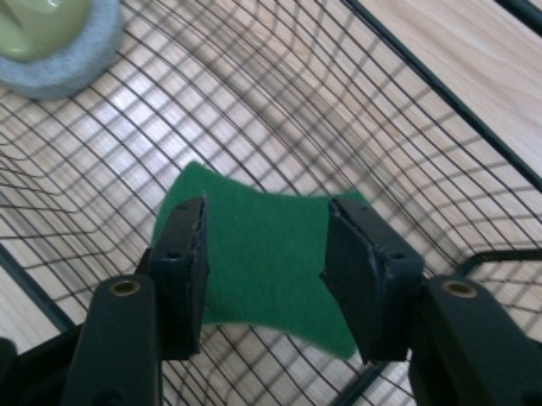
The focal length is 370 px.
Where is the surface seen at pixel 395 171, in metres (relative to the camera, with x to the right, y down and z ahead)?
(0.067, -0.017, 0.207)

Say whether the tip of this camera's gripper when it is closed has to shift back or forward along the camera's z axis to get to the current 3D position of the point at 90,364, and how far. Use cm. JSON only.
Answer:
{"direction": "back", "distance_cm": 6.4}

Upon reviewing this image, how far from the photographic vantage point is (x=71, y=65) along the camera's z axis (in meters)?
0.174

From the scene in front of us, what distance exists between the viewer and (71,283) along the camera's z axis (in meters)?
0.175

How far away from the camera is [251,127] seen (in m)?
0.200

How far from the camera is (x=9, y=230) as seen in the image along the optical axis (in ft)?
0.573

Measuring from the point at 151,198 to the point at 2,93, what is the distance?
100 millimetres

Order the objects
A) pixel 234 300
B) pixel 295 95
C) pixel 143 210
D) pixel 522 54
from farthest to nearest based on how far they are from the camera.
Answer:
pixel 522 54 > pixel 295 95 > pixel 143 210 > pixel 234 300

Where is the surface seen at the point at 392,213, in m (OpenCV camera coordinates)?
(0.064, 0.006, 0.203)

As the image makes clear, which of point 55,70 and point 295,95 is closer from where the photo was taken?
point 55,70

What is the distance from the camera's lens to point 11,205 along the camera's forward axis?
174mm

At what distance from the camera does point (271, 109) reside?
203 mm

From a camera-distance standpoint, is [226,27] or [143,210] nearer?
[143,210]

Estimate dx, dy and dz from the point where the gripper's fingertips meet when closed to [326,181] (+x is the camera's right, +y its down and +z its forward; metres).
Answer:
(0.031, -0.018, 0.088)

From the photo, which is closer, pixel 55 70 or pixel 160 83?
pixel 55 70

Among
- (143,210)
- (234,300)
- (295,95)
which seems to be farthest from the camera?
(295,95)

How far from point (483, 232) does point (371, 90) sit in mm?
98

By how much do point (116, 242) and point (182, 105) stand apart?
0.266ft

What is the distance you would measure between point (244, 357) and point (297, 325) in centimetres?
3.7

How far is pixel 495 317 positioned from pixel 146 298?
58mm

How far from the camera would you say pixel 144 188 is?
0.187 meters

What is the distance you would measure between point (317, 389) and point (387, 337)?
0.420 ft

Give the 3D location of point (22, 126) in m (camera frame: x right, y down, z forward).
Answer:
(-0.132, -0.041, 0.183)

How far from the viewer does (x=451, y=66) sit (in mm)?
225

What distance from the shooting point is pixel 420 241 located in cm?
20.3

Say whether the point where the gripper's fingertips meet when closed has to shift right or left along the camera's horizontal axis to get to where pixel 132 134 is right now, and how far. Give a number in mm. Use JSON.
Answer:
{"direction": "left", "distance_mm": 72}

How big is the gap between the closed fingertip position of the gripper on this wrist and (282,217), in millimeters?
63
